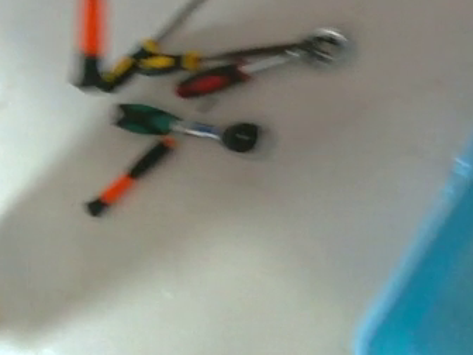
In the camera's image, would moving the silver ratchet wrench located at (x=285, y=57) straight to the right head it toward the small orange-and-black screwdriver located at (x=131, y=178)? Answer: no
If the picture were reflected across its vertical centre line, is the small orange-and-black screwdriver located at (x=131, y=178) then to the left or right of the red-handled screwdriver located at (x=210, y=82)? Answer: right
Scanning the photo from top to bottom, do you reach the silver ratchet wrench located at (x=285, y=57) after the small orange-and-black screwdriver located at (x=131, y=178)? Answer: no
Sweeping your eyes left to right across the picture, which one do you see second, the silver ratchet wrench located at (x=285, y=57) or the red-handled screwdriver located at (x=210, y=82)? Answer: the silver ratchet wrench
